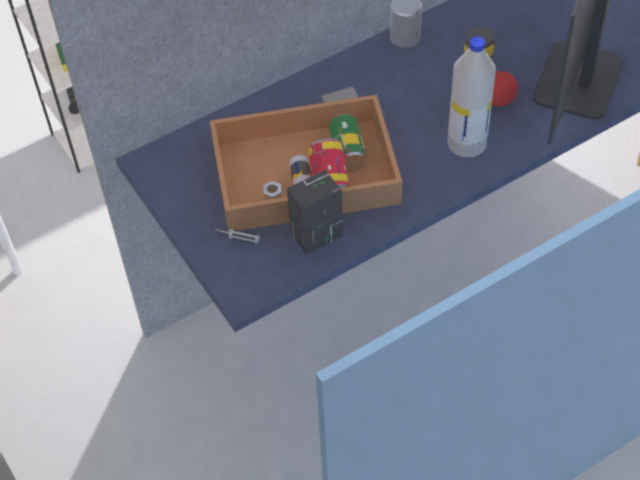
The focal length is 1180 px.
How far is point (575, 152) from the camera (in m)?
3.864
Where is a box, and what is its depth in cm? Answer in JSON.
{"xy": [315, 211], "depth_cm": 238.7}
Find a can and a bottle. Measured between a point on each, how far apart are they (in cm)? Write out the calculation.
Can: at (328, 160), depth ≈ 249.1 cm
Bottle: at (471, 100), depth ≈ 248.3 cm
Offset across the image ≈ 32.7 cm
Depth offset = 249.1 - 248.3 = 0.8 cm
Straight-line distance = √(offset across the image² + depth offset²) = √(32.7² + 0.8²) = 32.7 cm
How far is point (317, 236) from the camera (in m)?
2.456
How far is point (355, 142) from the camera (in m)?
2.578
